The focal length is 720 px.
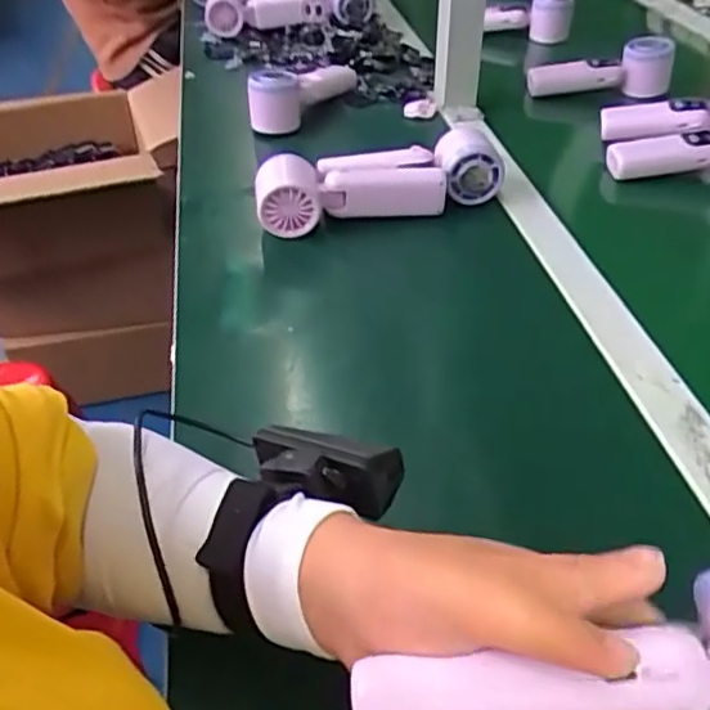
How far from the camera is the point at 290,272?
0.646 metres

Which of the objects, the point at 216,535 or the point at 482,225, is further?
the point at 482,225

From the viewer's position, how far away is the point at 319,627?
0.271 m

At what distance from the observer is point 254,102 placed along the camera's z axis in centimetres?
79.4

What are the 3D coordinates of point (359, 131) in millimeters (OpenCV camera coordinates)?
(6, -276, 893)

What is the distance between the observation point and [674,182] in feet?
2.393

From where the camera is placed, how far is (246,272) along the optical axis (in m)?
0.590

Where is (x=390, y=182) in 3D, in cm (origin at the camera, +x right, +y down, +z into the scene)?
(3.2, -15.7, 65.4)

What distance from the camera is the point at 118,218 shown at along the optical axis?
1.330 m

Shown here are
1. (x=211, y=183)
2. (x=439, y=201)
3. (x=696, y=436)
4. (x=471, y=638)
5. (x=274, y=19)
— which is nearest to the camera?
(x=471, y=638)

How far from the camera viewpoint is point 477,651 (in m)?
0.219

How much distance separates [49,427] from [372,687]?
18.2 cm

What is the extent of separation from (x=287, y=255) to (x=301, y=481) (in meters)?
0.365

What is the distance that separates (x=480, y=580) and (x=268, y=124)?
0.677 meters

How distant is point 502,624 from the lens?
0.207 m

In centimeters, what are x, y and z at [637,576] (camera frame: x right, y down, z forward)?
(8.4, 6.6, 21.4)

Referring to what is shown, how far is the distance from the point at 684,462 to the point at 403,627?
286 mm

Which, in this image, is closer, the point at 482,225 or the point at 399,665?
the point at 399,665

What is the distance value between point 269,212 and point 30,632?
17.56 inches

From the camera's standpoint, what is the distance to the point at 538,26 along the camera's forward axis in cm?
108.2

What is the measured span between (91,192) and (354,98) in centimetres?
65.9

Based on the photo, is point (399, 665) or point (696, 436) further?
point (696, 436)

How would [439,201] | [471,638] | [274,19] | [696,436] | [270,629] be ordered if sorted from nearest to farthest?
[471,638]
[270,629]
[696,436]
[439,201]
[274,19]
